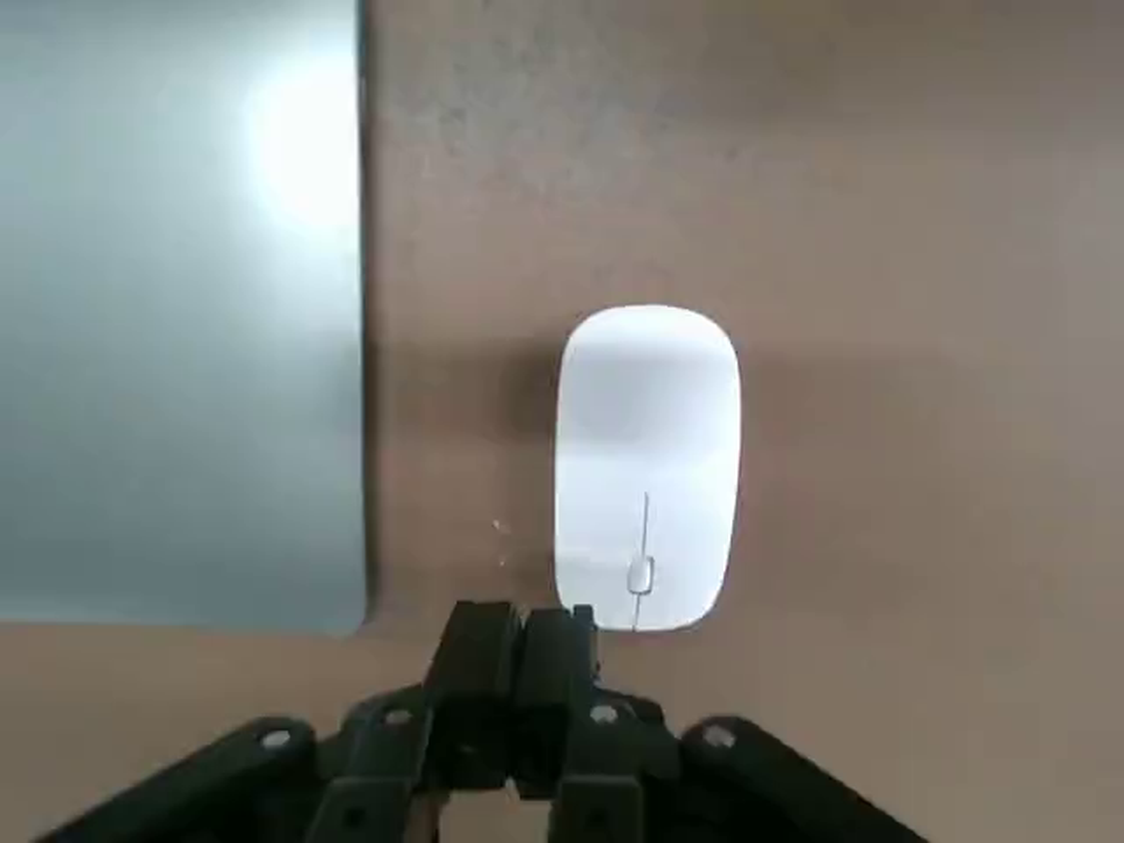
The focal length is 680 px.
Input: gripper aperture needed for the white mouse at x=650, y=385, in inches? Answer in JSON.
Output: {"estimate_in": 2.4}
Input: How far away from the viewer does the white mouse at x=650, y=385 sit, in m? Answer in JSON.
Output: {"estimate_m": 0.217}
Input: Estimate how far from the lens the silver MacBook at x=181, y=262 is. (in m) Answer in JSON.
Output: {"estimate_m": 0.208}
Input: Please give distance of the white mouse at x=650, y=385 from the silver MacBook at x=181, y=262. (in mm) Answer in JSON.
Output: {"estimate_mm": 151}
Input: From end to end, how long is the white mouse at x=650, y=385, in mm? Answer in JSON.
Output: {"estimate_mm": 110}
